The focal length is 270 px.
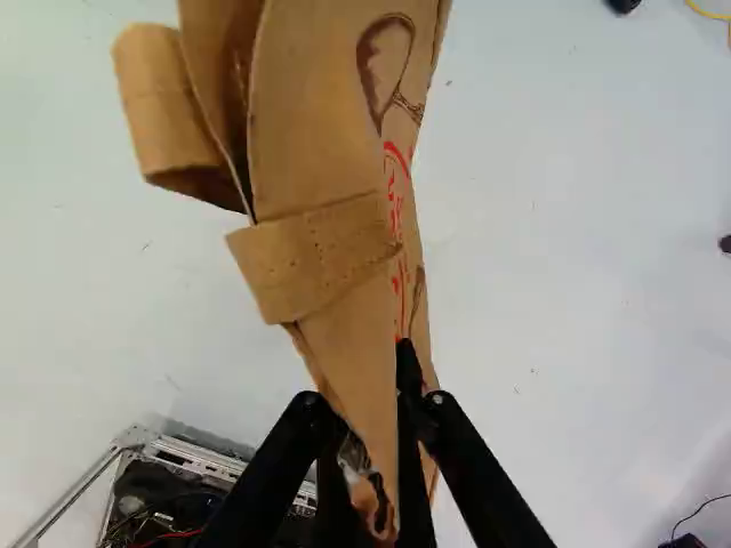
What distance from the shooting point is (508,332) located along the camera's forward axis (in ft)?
2.092

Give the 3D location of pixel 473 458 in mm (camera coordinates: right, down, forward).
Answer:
(36, 63, 99)

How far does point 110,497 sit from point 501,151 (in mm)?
1083

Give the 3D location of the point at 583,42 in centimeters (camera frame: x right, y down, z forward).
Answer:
(40.5, -47.2, 51.3)

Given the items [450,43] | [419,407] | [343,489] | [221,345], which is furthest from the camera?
[221,345]

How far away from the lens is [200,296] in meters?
0.565

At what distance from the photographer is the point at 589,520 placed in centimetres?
79.3

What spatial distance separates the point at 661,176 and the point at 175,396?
118.6 centimetres

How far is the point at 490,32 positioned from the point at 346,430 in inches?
27.21

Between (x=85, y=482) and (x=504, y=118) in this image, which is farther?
(x=85, y=482)

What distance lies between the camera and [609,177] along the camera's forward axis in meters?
0.577

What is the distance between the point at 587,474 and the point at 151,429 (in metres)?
1.105

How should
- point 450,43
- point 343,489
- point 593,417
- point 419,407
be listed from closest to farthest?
point 343,489, point 419,407, point 450,43, point 593,417

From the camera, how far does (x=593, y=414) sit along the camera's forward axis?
70.9 cm

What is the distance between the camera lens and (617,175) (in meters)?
0.578

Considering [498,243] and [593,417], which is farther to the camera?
[593,417]

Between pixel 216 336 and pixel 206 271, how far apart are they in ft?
0.465

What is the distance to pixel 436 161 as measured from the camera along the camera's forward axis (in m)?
0.540

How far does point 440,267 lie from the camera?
1.933 ft

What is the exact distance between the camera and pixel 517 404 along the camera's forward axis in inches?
26.82

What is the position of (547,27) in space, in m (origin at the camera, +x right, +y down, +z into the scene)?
(0.328, -0.488, 0.502)

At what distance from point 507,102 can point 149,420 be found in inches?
40.11

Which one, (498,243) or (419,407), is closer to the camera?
(419,407)
